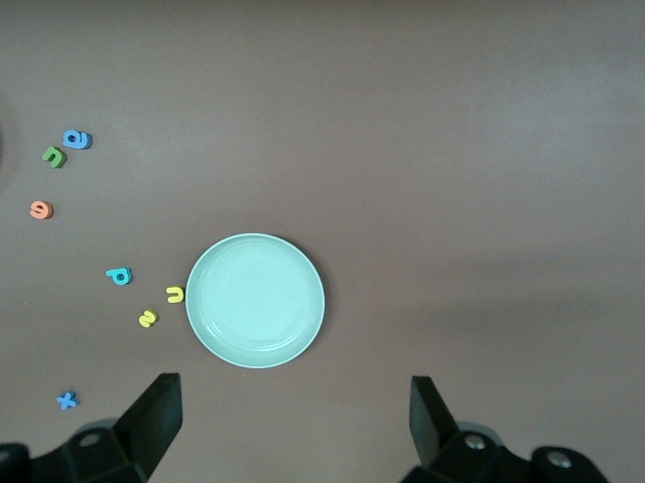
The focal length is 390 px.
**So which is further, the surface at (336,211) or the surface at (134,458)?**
The surface at (336,211)

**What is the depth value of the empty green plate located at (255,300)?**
About 0.573 metres

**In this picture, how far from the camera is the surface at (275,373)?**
About 0.595 metres

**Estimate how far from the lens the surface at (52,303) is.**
About 0.586 metres

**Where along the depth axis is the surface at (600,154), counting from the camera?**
About 0.535 metres

